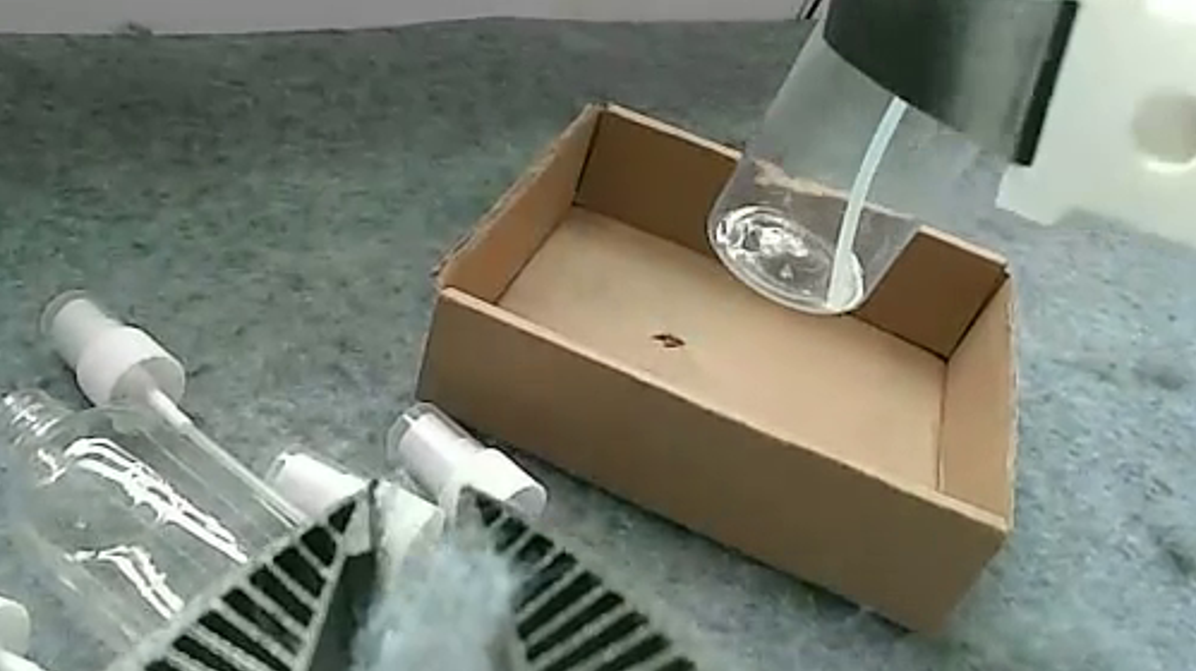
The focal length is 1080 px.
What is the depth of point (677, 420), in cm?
27.5
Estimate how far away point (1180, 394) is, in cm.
40.6
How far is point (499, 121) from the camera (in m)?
0.466
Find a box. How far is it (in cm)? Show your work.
Position in the image: (679, 439)
Edge pixels: (478, 227), (1015, 470)
Size in pixels = √((1015 − 478)² + (470 − 227)²) = 589 px
Real size ≈ 15.7 cm
Depth = focal length × real size / size in pixels = 1080 × 15.7 / 589 = 28.8 cm
